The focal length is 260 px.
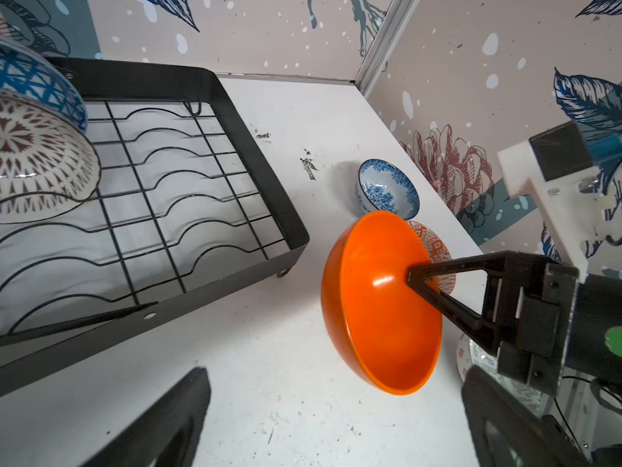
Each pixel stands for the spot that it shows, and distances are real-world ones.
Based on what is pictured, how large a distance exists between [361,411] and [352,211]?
26.7cm

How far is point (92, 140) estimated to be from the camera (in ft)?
1.037

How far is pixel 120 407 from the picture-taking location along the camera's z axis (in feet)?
0.763

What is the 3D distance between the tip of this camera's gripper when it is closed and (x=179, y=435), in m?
0.049

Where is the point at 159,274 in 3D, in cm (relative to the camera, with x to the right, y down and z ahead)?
(-14.6, 3.8, 27.2)

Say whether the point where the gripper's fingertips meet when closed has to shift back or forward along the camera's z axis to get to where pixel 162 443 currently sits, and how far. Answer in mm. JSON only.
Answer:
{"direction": "back", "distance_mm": 18}

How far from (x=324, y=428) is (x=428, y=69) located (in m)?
0.675

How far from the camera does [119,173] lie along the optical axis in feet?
1.009

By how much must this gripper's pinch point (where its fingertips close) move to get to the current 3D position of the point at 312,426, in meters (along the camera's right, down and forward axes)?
(-0.005, 0.132, 0.174)

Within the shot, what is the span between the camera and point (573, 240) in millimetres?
144

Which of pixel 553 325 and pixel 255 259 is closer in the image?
pixel 553 325

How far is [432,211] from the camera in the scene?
1.729ft

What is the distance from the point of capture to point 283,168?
43.4 centimetres

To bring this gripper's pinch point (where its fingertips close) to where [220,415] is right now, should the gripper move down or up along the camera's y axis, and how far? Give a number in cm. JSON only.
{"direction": "down", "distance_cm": 10.5}

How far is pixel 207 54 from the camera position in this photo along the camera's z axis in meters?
0.496

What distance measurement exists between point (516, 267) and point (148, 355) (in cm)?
30.5

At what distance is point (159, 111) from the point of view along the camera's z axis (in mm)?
372

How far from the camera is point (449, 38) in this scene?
52.5 cm

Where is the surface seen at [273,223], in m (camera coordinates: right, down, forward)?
(-0.048, -0.013, 0.349)

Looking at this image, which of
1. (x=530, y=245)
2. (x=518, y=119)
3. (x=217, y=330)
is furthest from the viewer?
(x=530, y=245)

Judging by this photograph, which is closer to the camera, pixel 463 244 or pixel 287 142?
pixel 287 142

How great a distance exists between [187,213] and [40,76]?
15.6 cm

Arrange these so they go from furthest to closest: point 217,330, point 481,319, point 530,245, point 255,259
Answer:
point 530,245, point 255,259, point 217,330, point 481,319

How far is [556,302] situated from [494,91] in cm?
52.3

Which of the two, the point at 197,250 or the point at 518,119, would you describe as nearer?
the point at 197,250

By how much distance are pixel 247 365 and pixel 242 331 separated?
3.2 cm

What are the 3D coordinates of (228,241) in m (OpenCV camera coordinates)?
(-0.094, 0.009, 0.315)
